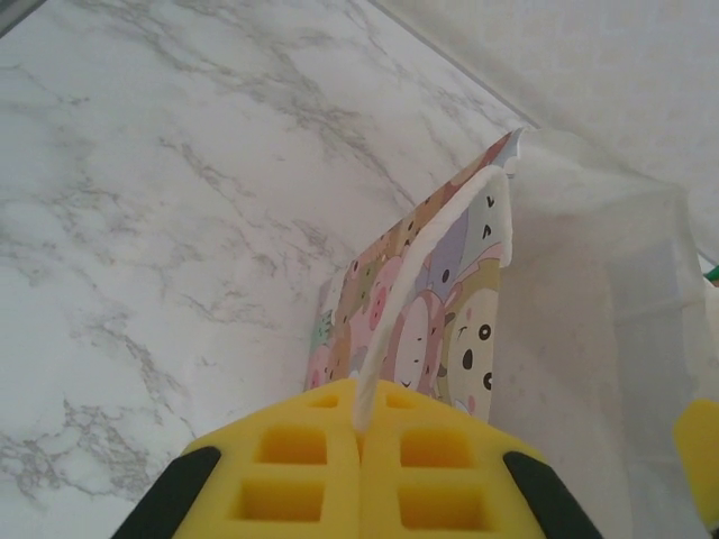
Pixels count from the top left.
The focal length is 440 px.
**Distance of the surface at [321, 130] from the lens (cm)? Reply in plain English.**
It's 46.9cm away.

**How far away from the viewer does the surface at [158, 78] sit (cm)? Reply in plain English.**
Depth: 40.8cm.

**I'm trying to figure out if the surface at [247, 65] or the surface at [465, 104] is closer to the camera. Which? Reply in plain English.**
The nearer one is the surface at [247, 65].

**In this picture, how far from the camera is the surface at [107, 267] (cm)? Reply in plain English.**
About 34.4cm.

